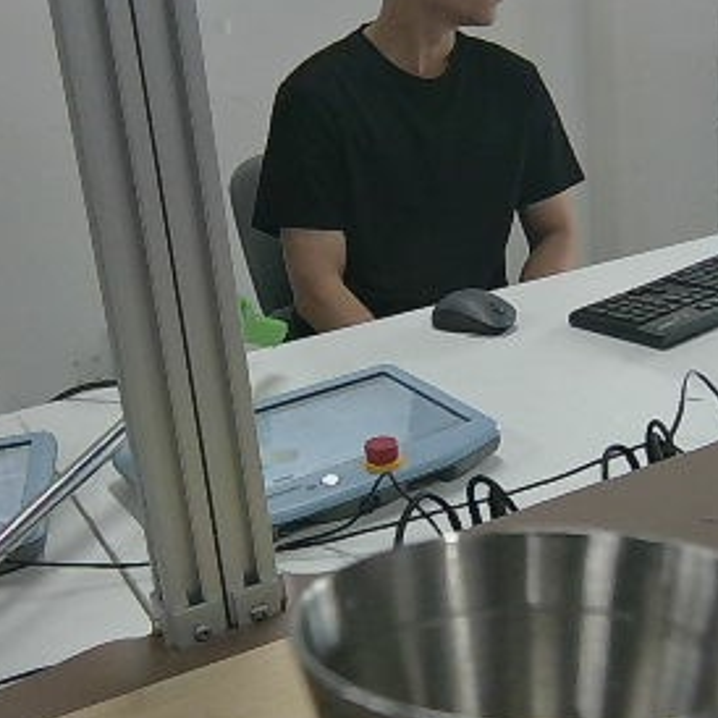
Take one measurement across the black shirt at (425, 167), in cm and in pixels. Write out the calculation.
Actual span: about 40.7 cm
Edges: (293, 72), (510, 229)
Apparent span = sqrt((510 - 293)^2 + (229 - 72)^2) = 268 px
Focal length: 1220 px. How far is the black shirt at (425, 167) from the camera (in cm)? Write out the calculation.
Distance from the camera = focal length * actual span / apparent span = 1220 * 40.7 / 268 = 185.3 cm
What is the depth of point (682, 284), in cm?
146.0
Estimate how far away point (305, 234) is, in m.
1.77
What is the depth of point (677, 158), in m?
2.52
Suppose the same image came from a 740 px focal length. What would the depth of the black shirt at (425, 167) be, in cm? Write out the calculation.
Distance from the camera = focal length * actual span / apparent span = 740 * 40.7 / 268 = 112.4 cm
